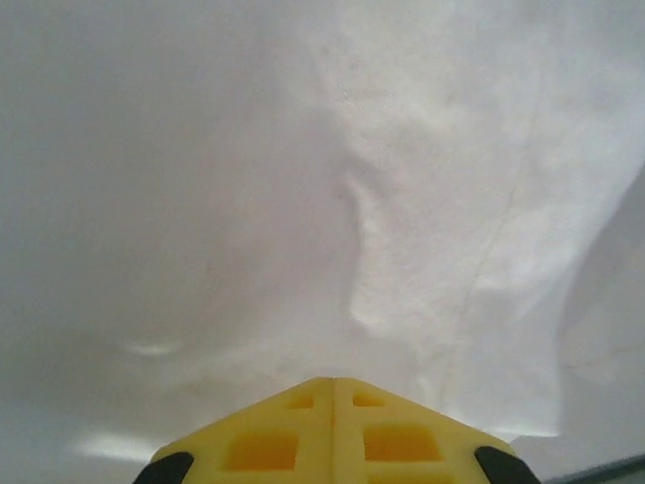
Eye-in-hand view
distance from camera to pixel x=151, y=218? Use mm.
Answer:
103
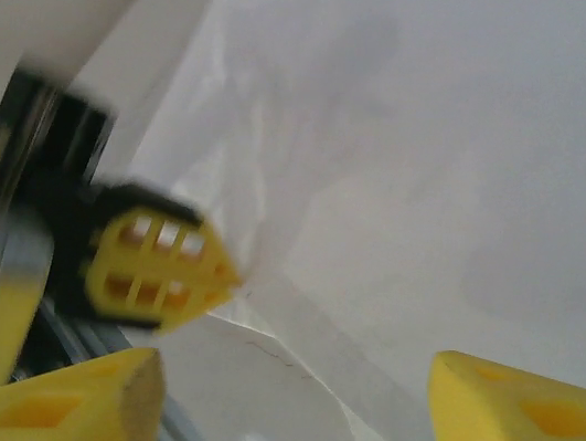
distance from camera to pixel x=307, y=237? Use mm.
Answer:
296
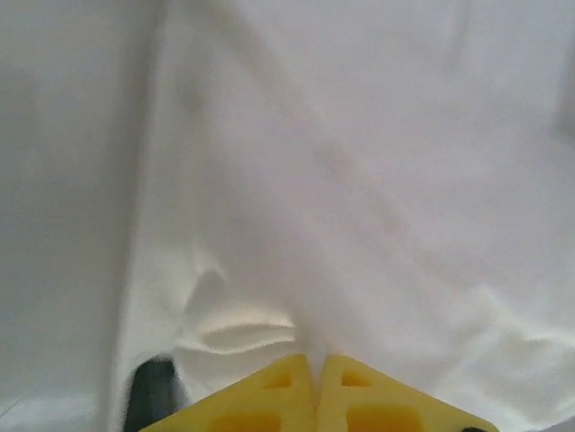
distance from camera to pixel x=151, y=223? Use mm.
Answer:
141
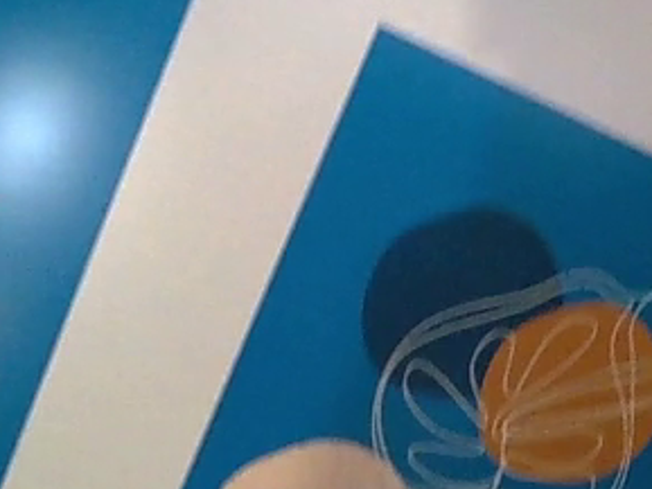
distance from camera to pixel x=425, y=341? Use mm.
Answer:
678
